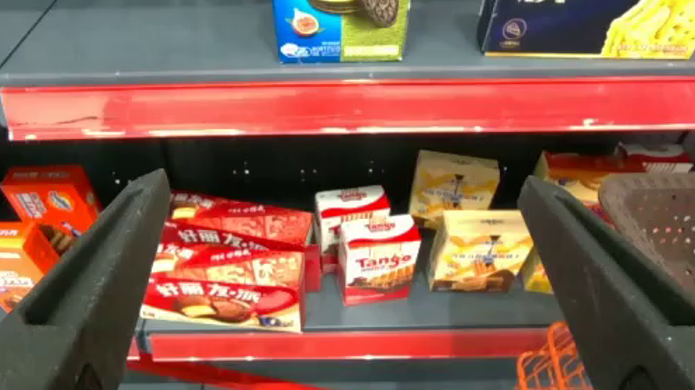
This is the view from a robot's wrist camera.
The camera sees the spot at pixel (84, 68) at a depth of 32.2 cm.
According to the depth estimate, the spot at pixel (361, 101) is 36.2 cm from the camera.
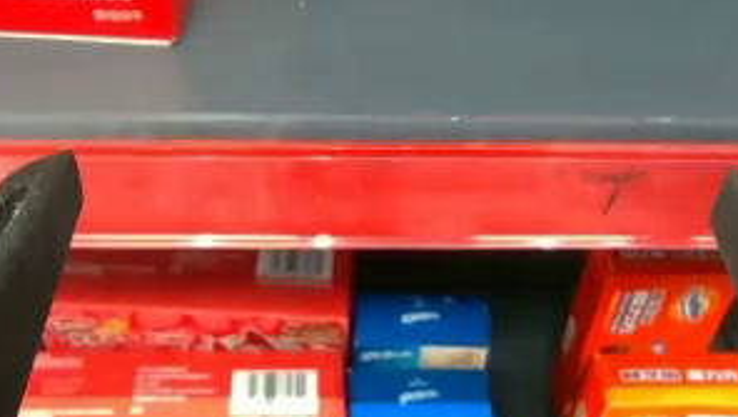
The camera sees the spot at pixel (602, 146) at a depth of 31.2 cm.
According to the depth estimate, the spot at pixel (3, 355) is 9.4 cm from the camera.
